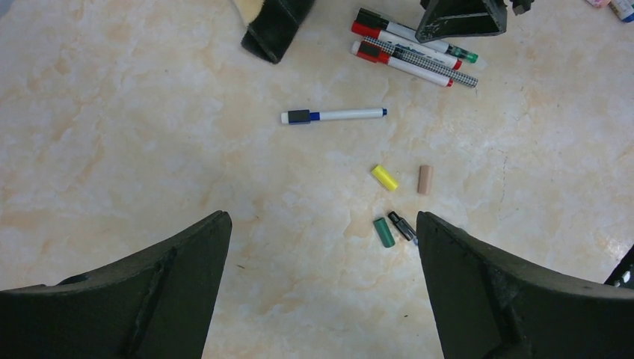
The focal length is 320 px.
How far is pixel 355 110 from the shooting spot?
0.341 meters

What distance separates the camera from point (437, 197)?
344 millimetres

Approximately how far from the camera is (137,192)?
1.146ft

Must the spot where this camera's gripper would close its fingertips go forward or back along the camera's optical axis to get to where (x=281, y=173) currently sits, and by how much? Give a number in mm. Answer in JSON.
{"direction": "forward", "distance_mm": 198}

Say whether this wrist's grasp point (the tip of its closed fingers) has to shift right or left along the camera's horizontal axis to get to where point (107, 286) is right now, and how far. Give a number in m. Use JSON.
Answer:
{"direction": "left", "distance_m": 0.044}

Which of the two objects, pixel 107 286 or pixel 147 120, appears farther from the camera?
pixel 147 120

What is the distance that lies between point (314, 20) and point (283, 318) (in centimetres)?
32.4

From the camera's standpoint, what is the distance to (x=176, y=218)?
0.348m

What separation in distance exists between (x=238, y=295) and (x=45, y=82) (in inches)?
12.52

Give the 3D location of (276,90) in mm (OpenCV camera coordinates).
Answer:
(-50, -96, 351)

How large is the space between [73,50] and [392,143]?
368mm

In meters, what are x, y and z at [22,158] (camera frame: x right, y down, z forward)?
(-0.332, -0.024, 0.353)

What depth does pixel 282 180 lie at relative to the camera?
13.68 inches

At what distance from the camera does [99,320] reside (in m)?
0.061

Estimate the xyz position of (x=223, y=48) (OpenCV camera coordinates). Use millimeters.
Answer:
(-108, -144, 353)

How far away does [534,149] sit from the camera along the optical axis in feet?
1.128

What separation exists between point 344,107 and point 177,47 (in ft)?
0.643

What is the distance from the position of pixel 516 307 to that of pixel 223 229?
0.358 feet

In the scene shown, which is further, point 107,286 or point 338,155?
point 338,155

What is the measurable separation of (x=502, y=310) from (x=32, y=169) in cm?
45.7

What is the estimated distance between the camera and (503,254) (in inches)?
3.75

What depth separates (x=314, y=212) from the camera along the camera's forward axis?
34.6 centimetres

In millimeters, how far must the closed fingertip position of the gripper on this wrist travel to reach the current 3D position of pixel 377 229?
203

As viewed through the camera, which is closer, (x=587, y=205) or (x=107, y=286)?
(x=107, y=286)

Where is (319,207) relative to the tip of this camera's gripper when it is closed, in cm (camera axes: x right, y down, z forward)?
(-0.3, 1.1, 19.7)
